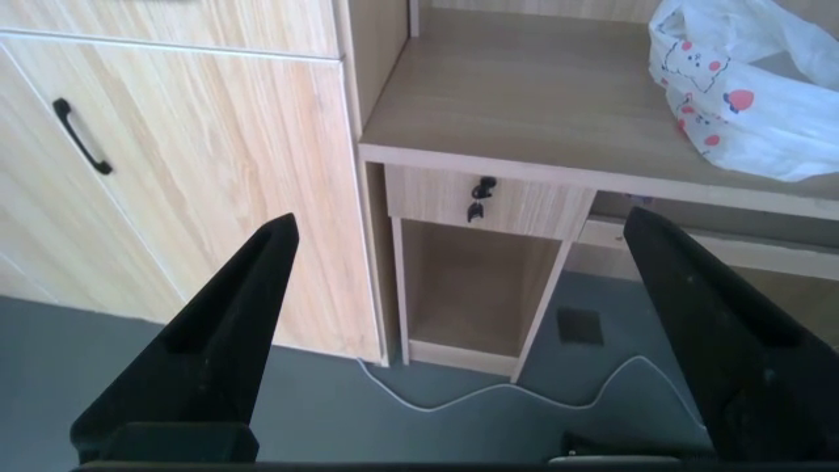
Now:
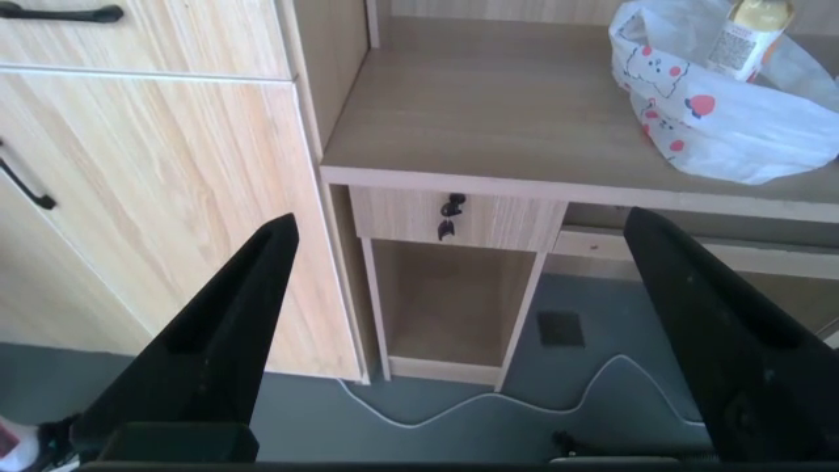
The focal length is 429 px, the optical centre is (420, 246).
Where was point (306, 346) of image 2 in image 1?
[330, 324]
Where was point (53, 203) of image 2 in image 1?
[109, 169]
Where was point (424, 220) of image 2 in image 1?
[454, 202]
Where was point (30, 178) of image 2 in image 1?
[92, 144]
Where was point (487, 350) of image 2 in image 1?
[505, 340]
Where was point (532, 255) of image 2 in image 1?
[558, 243]
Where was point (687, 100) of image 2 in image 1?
[726, 94]
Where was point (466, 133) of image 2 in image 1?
[500, 119]
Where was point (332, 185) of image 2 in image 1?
[368, 163]
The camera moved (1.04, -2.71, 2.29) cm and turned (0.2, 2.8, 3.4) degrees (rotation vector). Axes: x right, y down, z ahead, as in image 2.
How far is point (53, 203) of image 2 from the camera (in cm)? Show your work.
In image 1: (109, 169)
Lens distortion: small
Without the rotation = (109, 169) rotated by (-0.2, -2.8, -3.4) degrees = (72, 188)
Parallax in x = 72 − 53 = 19 px
Pixels from centre = 72 − 420 = -348 px
Depth = (focal length × move right − pixels from centre × move ahead) / parallax = (429 × 1.04 − (-348) × 2.29) / 19 = (446.16 − (-796.92)) / 19 = 1243.08 / 19 = 65.4 cm
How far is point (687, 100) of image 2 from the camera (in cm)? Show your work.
In image 1: (726, 94)
Lens distortion: small
Without the rotation = (726, 94) rotated by (-0.2, -2.8, -3.4) degrees = (686, 84)
Parallax in y = 84 − 100 = -16 px
Pixels from centre = 84 − 246 = -162 px
Depth = (focal length × move down − pixels from centre × move ahead) / parallax = (429 × (-2.71) − (-162) × 2.29) / (-16) = (-1162.59 − (-370.98)) / (-16) = -791.61 / (-16) = 49.5 cm
